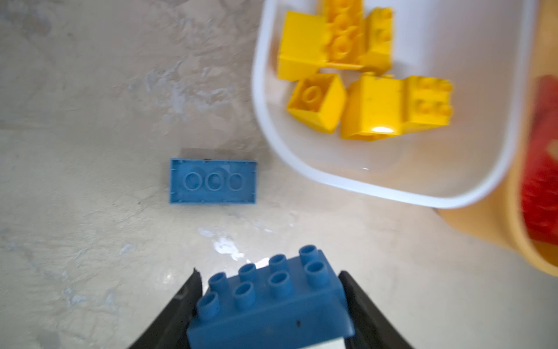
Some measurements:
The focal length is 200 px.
What's farther from the viewpoint: point <56, 64> or point <390, 299>?
Answer: point <390, 299>
Taking depth into account, what's the distance between point <129, 122> and point <454, 328> (centimeters)?
Answer: 33.4
For the log: distance between point <56, 64> and point <74, 329> (centimeters)?
Answer: 18.3
How far from the camera would you say point <74, 329> is (centimeters)?
Answer: 14.3
How far away does point <454, 328> sit from the point where this was shot (centimeters)?
Answer: 18.5
